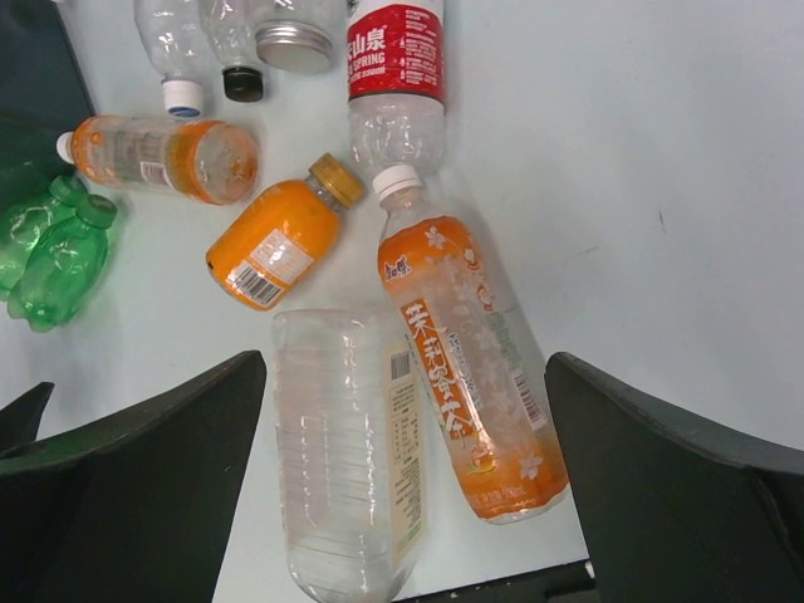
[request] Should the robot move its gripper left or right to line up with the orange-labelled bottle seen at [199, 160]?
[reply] left
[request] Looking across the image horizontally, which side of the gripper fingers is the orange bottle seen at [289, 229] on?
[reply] left
